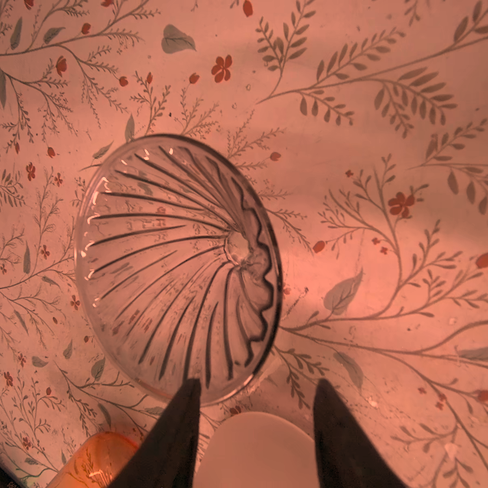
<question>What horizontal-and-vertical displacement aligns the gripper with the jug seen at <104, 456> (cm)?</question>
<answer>left: 14.1 and down: 19.9</answer>
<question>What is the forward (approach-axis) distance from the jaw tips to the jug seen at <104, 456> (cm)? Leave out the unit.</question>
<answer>8.1</answer>
